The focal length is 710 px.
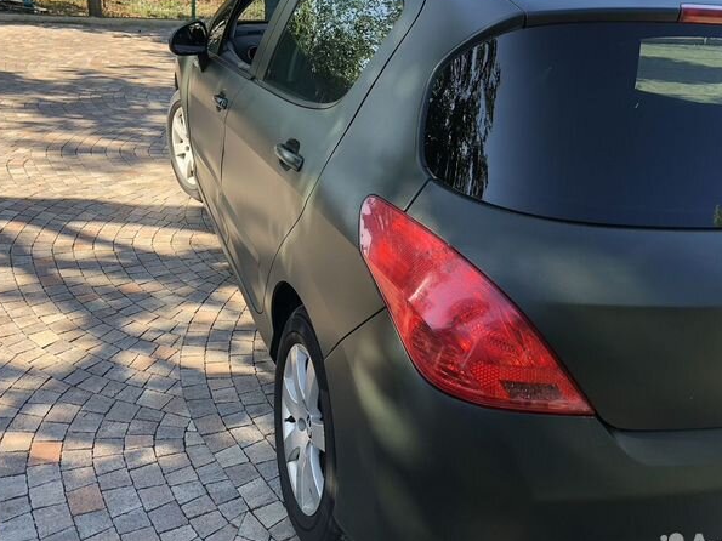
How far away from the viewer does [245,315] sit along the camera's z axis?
388 cm

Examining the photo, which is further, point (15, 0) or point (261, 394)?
point (15, 0)

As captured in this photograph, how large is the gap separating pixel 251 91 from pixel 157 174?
3040 millimetres

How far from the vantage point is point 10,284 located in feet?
13.2

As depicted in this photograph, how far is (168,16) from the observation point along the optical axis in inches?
567

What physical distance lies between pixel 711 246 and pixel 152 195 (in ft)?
14.9

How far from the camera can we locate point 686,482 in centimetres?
160

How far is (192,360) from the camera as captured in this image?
3446 mm

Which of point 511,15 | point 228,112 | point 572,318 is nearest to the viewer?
point 572,318

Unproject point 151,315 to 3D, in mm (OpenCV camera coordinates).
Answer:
(-1137, 246, 3813)

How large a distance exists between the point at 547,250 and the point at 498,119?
39cm

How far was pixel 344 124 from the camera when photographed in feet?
7.35

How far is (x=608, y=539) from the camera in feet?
5.28

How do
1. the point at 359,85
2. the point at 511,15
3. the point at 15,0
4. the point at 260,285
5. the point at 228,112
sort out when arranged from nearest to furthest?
1. the point at 511,15
2. the point at 359,85
3. the point at 260,285
4. the point at 228,112
5. the point at 15,0

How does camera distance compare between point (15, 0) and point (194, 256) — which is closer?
point (194, 256)

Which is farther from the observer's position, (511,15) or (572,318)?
(511,15)

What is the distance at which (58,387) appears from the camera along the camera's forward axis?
3176 millimetres

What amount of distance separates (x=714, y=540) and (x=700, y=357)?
0.45 meters

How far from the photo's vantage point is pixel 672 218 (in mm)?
1684

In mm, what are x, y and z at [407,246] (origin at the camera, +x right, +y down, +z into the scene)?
(113, -58, 1735)

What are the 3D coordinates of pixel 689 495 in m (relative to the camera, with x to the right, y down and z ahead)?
(0.73, 0.50, 1.61)

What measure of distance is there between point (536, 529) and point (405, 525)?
314 mm

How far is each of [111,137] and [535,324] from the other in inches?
239
